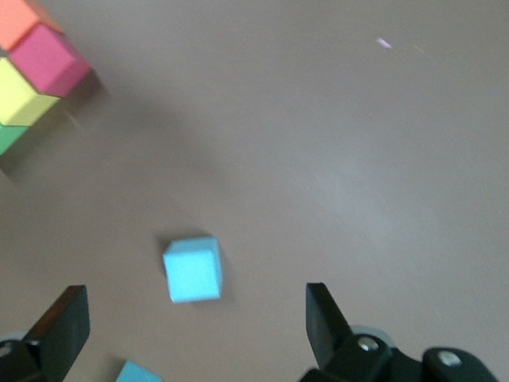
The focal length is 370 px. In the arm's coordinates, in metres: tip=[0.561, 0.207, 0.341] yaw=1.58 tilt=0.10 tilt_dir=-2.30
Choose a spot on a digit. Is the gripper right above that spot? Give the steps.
Digit: pixel (67, 329)
Spot straight below the gripper: (231, 186)
Offset right in the picture ≈ -0.042 m
Offset up in the picture ≈ -0.001 m
Picture right, in the arm's axes = (cos(yaw), sin(yaw)) = (cos(1.58), sin(1.58)) = (-0.009, 1.000)
Picture up, in the arm's axes = (-sin(yaw), cos(yaw)) = (-1.000, -0.009)
Move = offset right × picture right + offset up × picture up = -0.042 × (-0.009, 1.000) + (-0.001) × (-1.000, -0.009) = (0.001, -0.042) m
New position = tip + move = (0.561, 0.207) + (0.001, -0.042) = (0.562, 0.165) m
Length of the move = √(0.001² + (-0.042)²) = 0.042 m
Lined up (within 0.02 m)? 0.042 ≥ 0.02, so no
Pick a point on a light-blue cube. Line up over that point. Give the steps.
Light-blue cube: pixel (191, 268)
Spot straight below the gripper: (231, 186)
Offset right in the picture ≈ -0.048 m
Offset up in the picture ≈ -0.095 m
Picture right, in the arm's axes = (cos(yaw), sin(yaw)) = (cos(1.58), sin(1.58)) = (-0.009, 1.000)
Picture up, in the arm's axes = (-sin(yaw), cos(yaw)) = (-1.000, -0.009)
Move = offset right × picture right + offset up × picture up = -0.048 × (-0.009, 1.000) + (-0.095) × (-1.000, -0.009) = (0.095, -0.047) m
New position = tip + move = (0.561, 0.207) + (0.095, -0.047) = (0.656, 0.160) m
Length of the move = √(0.095² + (-0.047)²) = 0.106 m
Lined up already (within 0.02 m)? 0.106 ≥ 0.02, so no
